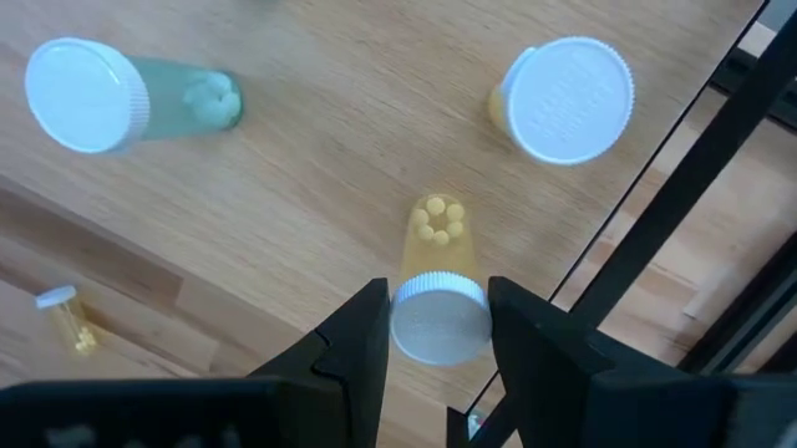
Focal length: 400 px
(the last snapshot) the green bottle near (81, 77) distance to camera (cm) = 9.0
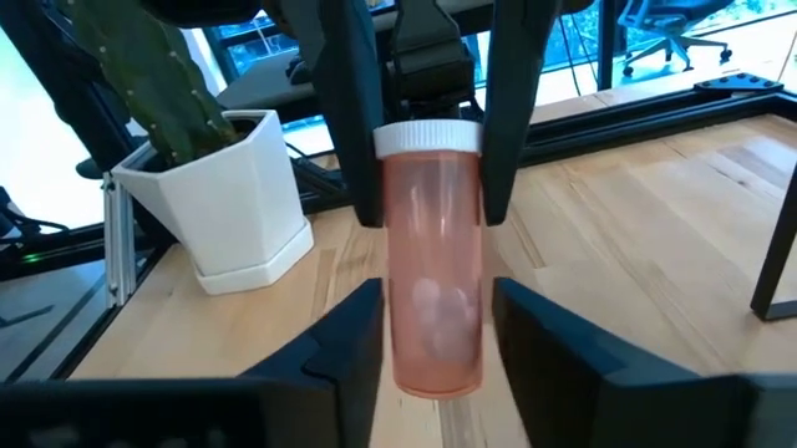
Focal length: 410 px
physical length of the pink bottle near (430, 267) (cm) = 6.5
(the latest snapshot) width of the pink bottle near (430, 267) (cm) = 2.3
